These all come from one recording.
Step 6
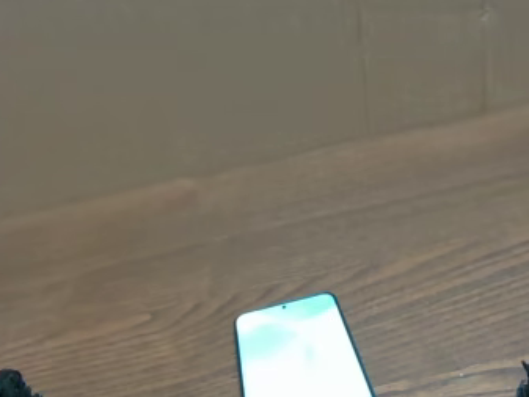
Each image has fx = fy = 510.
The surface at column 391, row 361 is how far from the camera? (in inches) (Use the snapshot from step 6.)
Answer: 12.2 inches
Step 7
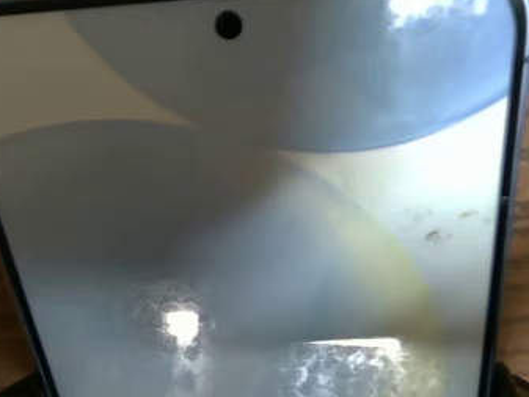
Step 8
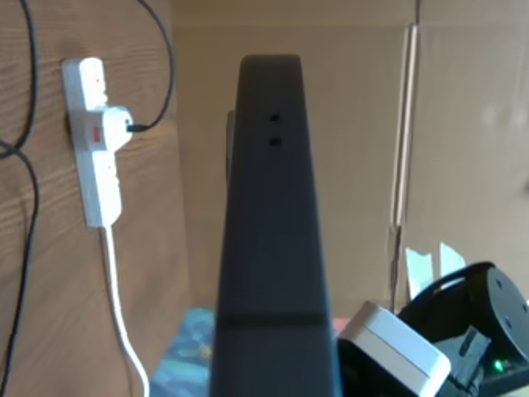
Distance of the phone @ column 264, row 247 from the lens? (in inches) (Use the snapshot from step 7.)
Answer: 3.1 inches
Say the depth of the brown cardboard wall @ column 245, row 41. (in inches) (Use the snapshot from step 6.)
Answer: 22.5 inches
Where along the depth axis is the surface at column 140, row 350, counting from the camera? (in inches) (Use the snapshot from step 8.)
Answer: 32.8 inches
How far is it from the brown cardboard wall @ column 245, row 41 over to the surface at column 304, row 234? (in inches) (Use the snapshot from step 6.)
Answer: 9.5 inches
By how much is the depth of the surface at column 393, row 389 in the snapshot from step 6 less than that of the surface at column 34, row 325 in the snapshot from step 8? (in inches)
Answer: 10.0 inches
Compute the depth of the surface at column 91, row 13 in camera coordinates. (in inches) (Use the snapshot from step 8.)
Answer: 26.2 inches
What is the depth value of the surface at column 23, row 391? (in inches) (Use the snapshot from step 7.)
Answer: 3.2 inches
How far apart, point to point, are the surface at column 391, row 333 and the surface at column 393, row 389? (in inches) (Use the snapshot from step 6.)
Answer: 1.8 inches
